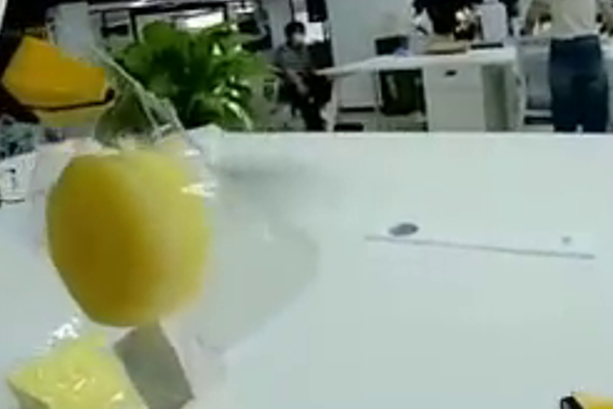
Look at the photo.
**Question:** Is the round yellow block at (125,230) wider than 0.029m across? (yes/no)
**Answer:** Yes

**Question:** To reach the small grey block at (163,365), does the flat yellow block at (68,387) need to go left or right, judging by the image?
**Answer:** Right

**Question:** Relative to where the flat yellow block at (68,387) is, is the round yellow block at (125,230) closer to the lens or farther from it?
**Answer:** Closer

**Question:** what's the camera-frame offset from the round yellow block at (125,230) to the small grey block at (163,365) (left/right, up/down, forward/back)?
**Answer:** 0.010m to the right, 0.056m down, 0.014m forward

**Question:** which way does the flat yellow block at (68,387) move in the image to get to the round yellow block at (125,230), up or down?
**Answer:** Up

